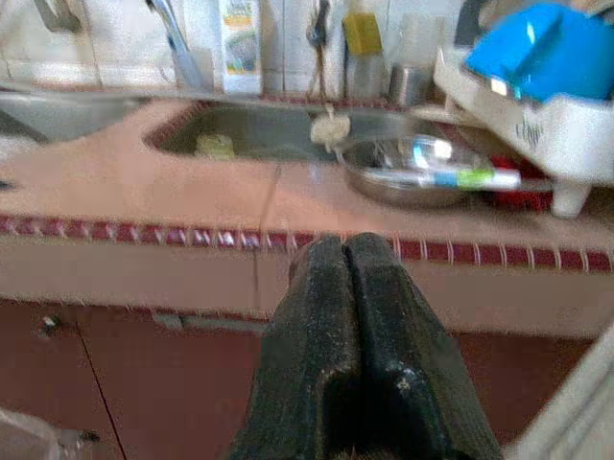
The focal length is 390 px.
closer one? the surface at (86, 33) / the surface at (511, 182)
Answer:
The surface at (511, 182).
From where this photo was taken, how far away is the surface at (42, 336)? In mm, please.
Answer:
433 mm.
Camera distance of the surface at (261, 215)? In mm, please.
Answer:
312 mm.
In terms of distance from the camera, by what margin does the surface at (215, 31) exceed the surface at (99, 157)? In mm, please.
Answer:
316 mm.
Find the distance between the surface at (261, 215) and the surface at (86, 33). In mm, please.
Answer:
703 mm.
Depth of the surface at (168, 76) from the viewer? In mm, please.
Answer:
782 mm.
